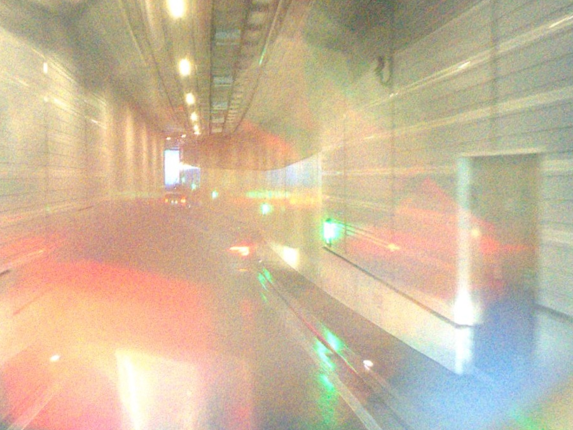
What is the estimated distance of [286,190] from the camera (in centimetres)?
3432

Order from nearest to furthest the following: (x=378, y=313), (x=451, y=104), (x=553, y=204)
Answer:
1. (x=553, y=204)
2. (x=451, y=104)
3. (x=378, y=313)

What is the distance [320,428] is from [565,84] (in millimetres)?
3170

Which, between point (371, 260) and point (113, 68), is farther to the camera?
point (113, 68)

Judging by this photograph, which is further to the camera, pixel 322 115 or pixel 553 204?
pixel 322 115

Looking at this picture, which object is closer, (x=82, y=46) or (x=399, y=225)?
(x=399, y=225)

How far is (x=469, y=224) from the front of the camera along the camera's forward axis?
10862 mm

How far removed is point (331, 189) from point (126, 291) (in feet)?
16.3

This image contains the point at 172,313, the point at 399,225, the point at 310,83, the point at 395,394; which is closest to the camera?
the point at 395,394

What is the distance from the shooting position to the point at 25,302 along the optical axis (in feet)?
39.9

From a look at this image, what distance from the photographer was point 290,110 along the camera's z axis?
1287 inches

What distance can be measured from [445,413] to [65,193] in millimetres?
8599

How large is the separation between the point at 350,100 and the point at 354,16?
1.91 meters

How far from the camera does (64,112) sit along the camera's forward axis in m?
15.7

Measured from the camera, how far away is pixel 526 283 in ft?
29.4

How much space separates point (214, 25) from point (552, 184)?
38.5 feet

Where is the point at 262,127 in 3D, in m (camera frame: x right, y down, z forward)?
(-1.03, -3.48, 43.07)

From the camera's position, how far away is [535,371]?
8.27 meters

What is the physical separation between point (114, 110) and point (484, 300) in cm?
1542

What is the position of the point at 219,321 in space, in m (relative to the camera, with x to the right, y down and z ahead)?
(-1.50, 2.27, 22.89)

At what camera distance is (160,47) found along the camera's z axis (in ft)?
64.8

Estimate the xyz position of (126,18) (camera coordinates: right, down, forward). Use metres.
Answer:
(-2.71, -3.18, 17.36)

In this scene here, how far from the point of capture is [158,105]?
32211mm
